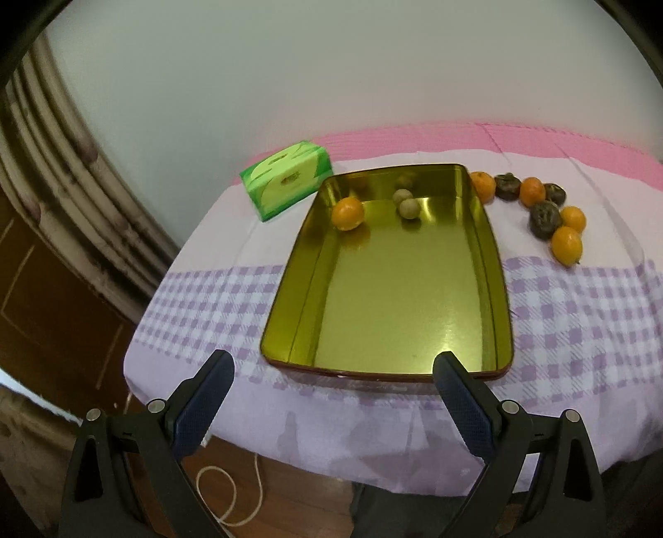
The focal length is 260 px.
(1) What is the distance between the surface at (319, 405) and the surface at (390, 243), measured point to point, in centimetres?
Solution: 17.6 cm
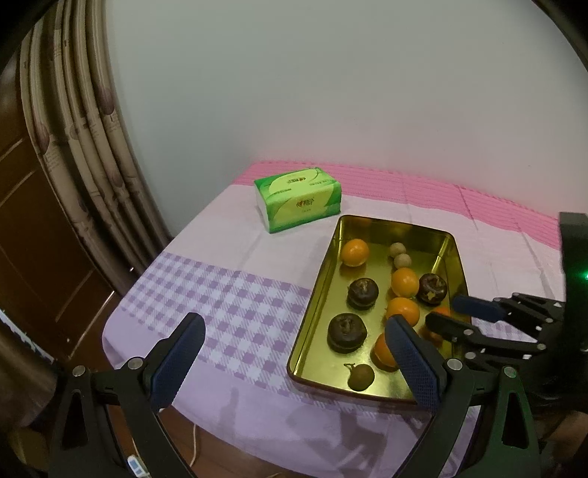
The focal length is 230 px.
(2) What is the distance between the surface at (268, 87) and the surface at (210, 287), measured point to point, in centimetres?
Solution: 49.7 cm
